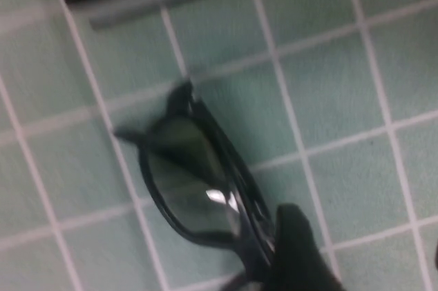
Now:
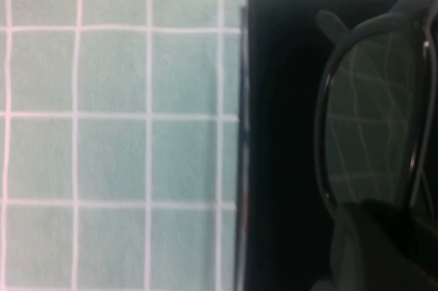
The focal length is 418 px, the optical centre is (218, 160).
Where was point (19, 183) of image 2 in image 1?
out of view
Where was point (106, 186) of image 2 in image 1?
out of view
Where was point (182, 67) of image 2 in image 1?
out of view
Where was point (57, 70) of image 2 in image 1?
out of view
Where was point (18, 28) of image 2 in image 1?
out of view
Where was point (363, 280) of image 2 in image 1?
on the gripper
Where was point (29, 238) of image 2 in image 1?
out of view
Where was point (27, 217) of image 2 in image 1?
out of view
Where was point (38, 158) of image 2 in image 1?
out of view
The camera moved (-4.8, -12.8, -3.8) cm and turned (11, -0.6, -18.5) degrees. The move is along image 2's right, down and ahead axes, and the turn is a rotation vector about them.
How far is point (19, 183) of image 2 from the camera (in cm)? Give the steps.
Same point in image 1: out of view, so can't triangulate
Depth ≈ 24.3 cm
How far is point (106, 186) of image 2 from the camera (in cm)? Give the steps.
Same point in image 1: out of view, so can't triangulate
Depth ≈ 24.1 cm
